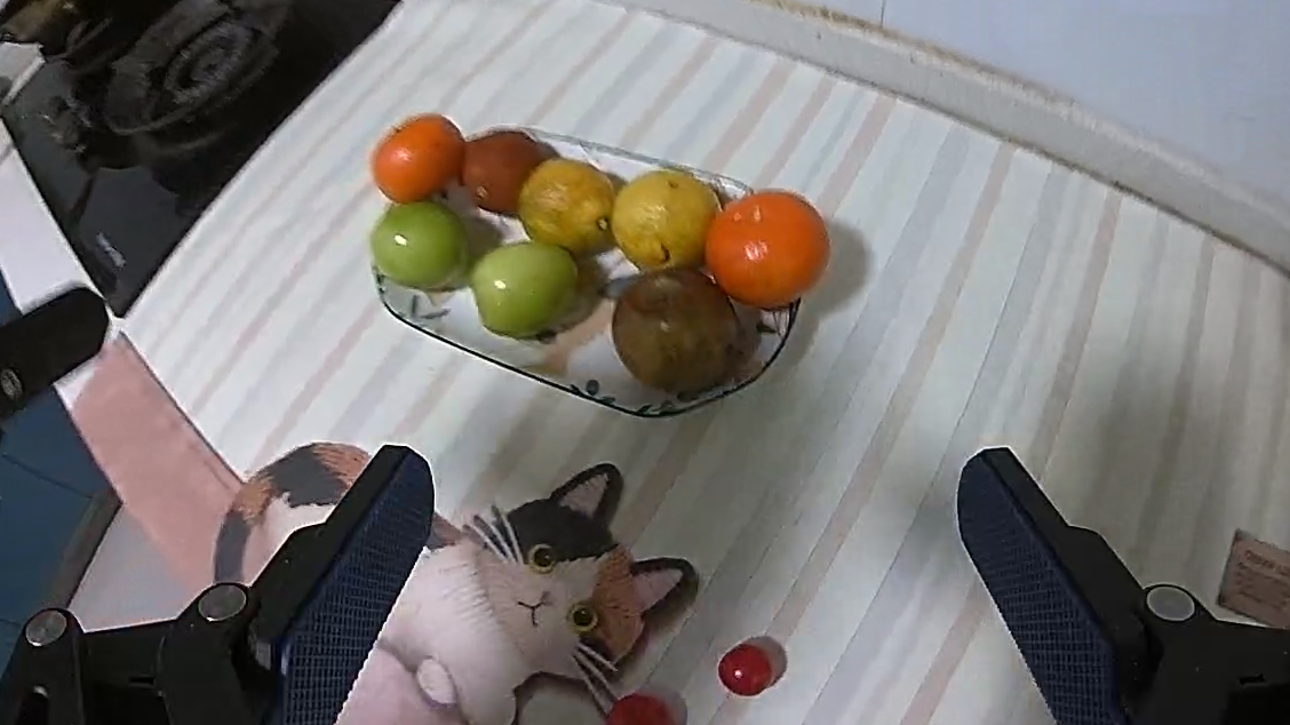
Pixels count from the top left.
Prompt: In this gripper camera view, is the large brown fruit near x=676, y=331 too wide to fit between fingers that open to 30 mm?
Response: Yes.

Prompt: Considering only the image's vertical axis, to reach the cat printed there, which way does the large brown fruit near x=676, y=331 need to move?
Response: down

Prompt: On the screen, to get to the reddish-brown fruit near x=504, y=170, which vertical direction does the cat printed there need to take?
Response: up

